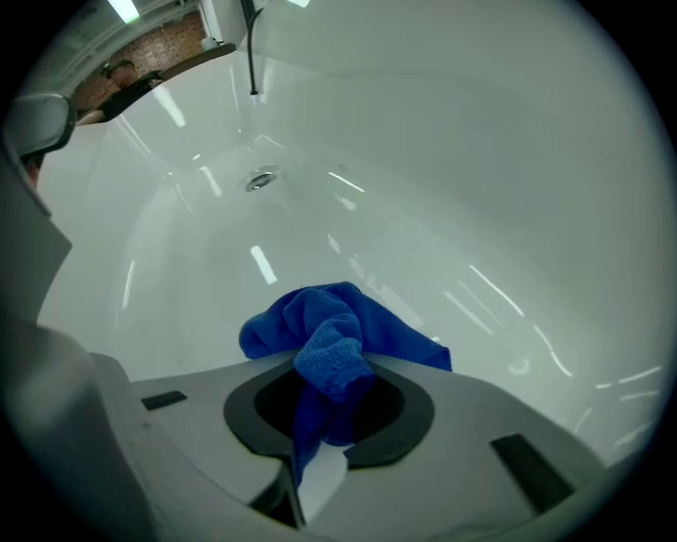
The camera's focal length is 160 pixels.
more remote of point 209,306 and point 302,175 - Point 302,175
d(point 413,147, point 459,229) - 9.5 cm
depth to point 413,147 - 12.9 cm
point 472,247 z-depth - 12.9 cm
